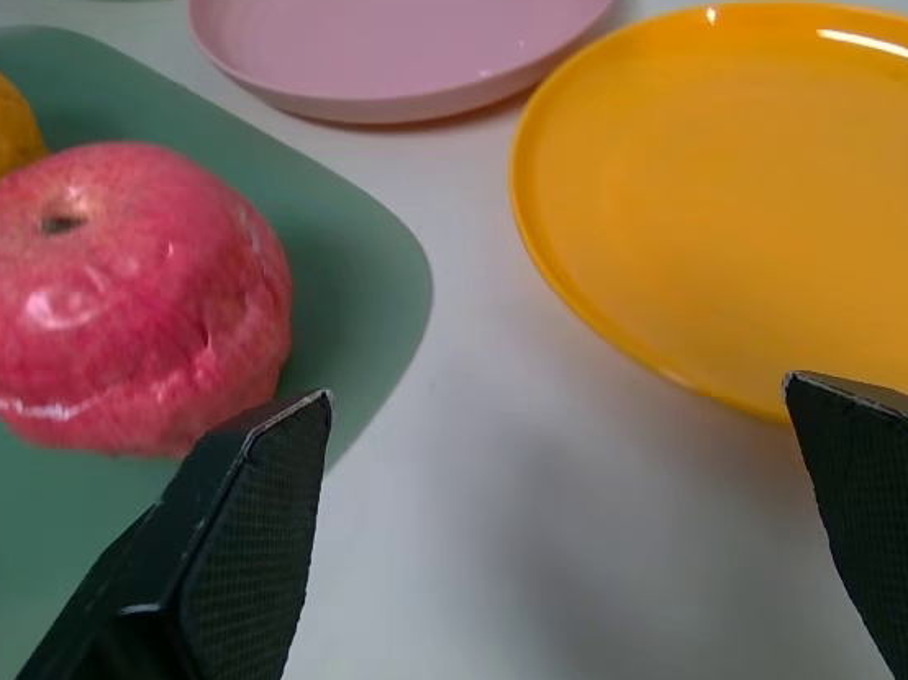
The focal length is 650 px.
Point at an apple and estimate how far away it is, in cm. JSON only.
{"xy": [117, 297], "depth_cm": 13.3}
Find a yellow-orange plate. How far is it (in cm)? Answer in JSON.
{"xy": [764, 192], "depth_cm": 23.5}
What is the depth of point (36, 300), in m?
0.131
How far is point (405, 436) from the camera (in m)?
0.191
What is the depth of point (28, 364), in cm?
13.1
